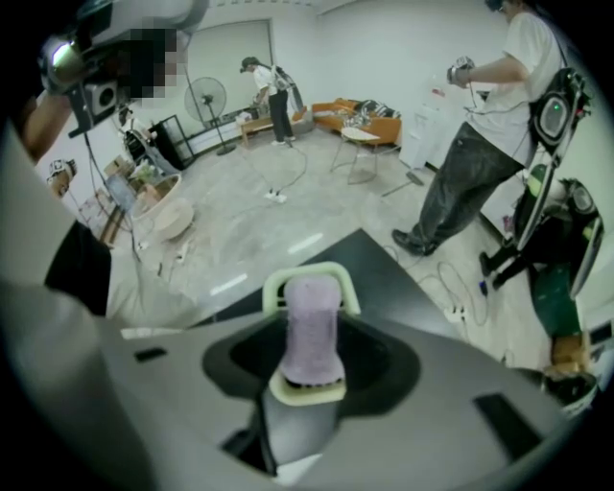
<question>Distance from camera to pixel x=215, y=127 minus distance to pixel x=420, y=257: what is it?</question>
<answer>1.51 m</answer>
<question>I'd like to know which is nearer the camera: pixel x=256, y=198 or pixel x=242, y=250.</question>
<answer>Pixel x=242, y=250</answer>
<question>I want the depth gap: how far behind pixel x=302, y=260 is pixel x=260, y=121?</question>
<answer>1.18 m</answer>
<question>What's the range from the camera to pixel x=342, y=147?</question>
<answer>2.19 m</answer>
<question>how far between pixel x=256, y=198 and pixel x=420, y=257</question>
<answer>1.68 m</answer>
<question>How much is the distance from pixel x=215, y=127 to pixel x=342, y=147?</question>
<answer>3.04 m</answer>
<question>Kindly provide the distance between pixel x=242, y=250 and pixel x=302, y=260.</question>
<answer>0.51 m</answer>
